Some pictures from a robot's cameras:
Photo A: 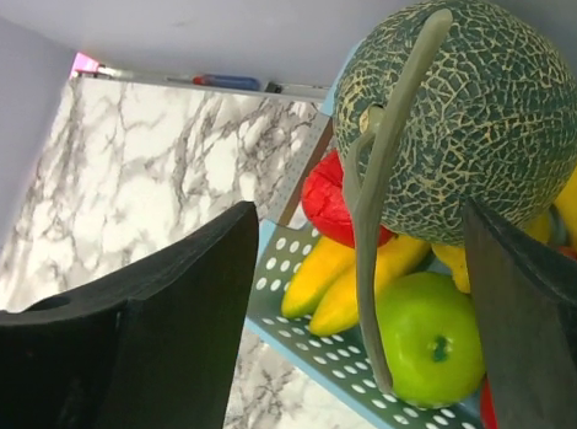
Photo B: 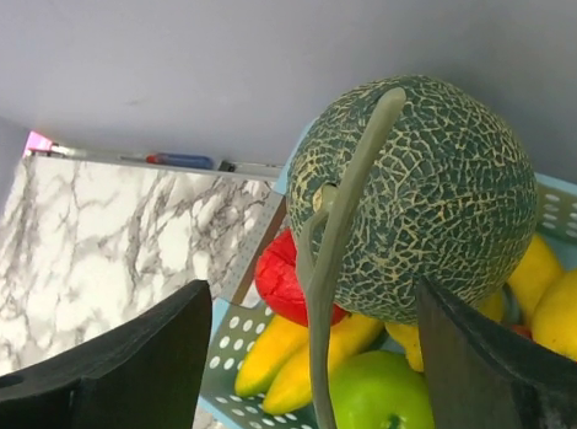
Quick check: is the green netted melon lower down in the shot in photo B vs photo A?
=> yes
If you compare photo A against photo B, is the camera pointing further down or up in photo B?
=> up
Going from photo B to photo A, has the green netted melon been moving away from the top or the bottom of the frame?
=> the bottom
